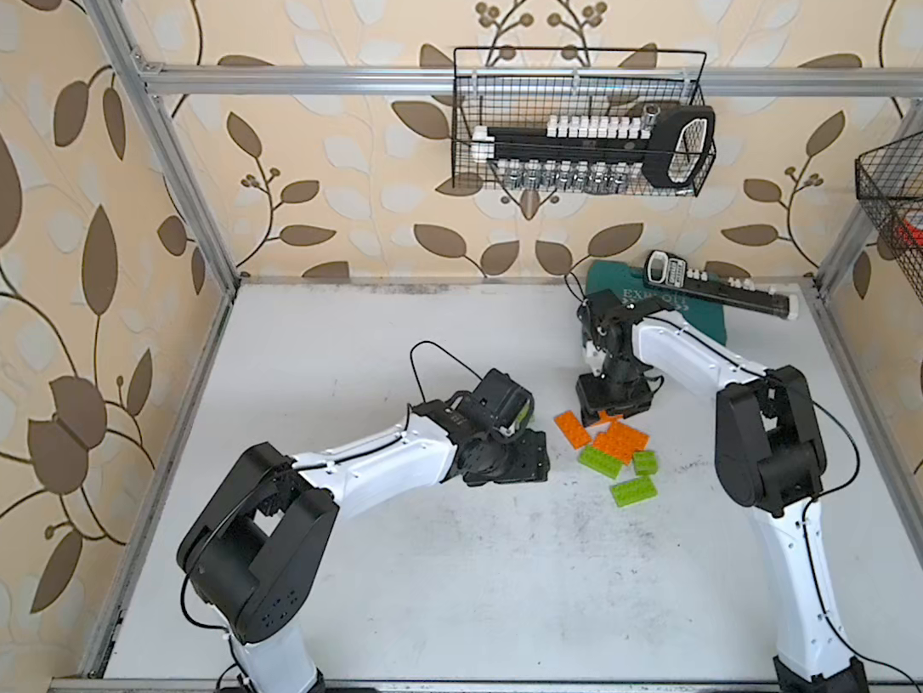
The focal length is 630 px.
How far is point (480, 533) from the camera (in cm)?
91.3
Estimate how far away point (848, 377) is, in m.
1.108
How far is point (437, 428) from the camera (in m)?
0.643
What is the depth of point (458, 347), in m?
0.826
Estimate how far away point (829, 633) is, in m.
0.647
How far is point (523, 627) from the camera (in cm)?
83.1
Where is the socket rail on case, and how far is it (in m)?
(662, 269), 1.160 m
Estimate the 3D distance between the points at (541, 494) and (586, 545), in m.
0.099
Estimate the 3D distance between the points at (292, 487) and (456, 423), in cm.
20.5
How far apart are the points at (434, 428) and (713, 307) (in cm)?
68.4
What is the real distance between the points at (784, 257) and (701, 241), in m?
0.171
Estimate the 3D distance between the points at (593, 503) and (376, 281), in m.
0.610
